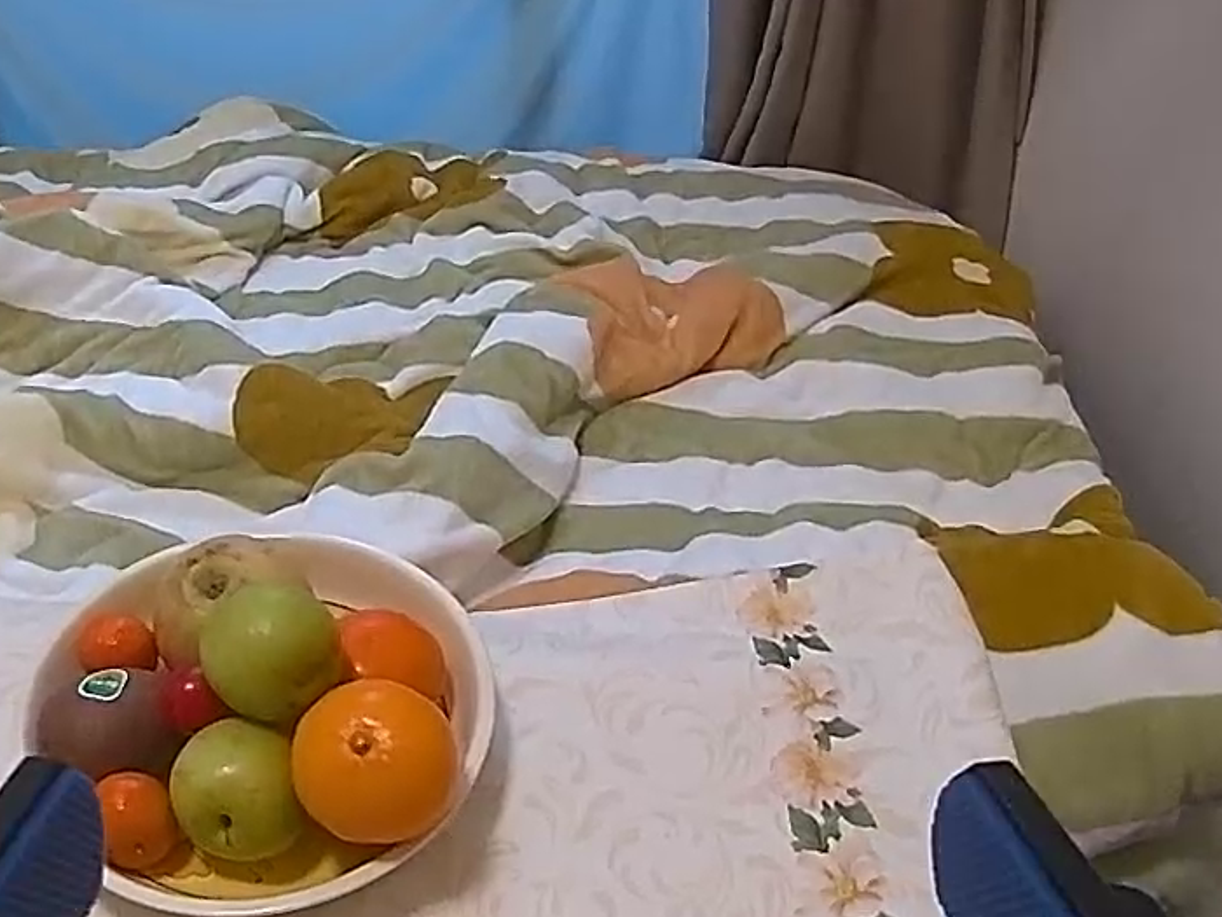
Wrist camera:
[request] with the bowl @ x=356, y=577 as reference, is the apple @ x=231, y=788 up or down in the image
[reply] down
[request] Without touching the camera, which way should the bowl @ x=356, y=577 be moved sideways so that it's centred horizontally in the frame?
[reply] right
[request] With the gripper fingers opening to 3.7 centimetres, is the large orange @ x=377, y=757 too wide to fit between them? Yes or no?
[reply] yes
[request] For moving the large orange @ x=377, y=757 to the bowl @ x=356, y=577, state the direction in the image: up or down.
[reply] up
